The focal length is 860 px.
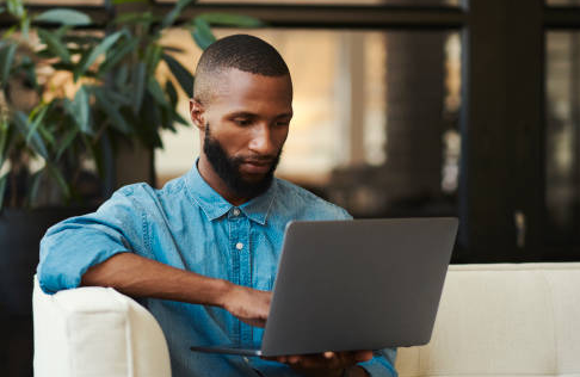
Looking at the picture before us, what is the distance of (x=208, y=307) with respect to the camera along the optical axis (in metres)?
1.53

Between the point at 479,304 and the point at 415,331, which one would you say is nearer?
the point at 415,331

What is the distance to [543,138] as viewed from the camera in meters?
3.14

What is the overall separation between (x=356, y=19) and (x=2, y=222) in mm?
1385

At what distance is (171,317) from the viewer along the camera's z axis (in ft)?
4.94

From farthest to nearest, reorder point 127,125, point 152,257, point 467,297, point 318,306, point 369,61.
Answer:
1. point 369,61
2. point 127,125
3. point 467,297
4. point 152,257
5. point 318,306

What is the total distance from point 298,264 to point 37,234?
56.9 inches

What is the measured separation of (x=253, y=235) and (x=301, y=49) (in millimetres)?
1582

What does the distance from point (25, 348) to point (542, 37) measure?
208 cm

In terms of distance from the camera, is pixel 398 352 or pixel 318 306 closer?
pixel 318 306

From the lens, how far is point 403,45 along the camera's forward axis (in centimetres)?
313

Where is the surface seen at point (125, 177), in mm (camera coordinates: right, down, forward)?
(-546, -38, 2872)

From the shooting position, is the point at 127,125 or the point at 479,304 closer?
the point at 479,304

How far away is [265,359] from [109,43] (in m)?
1.27

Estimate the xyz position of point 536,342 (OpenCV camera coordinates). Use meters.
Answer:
(0.52, 0.33, 1.84)

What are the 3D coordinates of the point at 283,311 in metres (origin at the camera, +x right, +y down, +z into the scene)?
(-0.01, 0.18, 1.26)

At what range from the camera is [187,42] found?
2.99 metres

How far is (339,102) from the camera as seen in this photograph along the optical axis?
10.2ft

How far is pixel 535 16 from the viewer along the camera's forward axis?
122 inches

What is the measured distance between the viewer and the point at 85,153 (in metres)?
2.85

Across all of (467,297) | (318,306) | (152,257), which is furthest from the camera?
(467,297)

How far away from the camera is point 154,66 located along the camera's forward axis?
8.13 ft

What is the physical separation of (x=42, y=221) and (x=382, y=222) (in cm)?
148
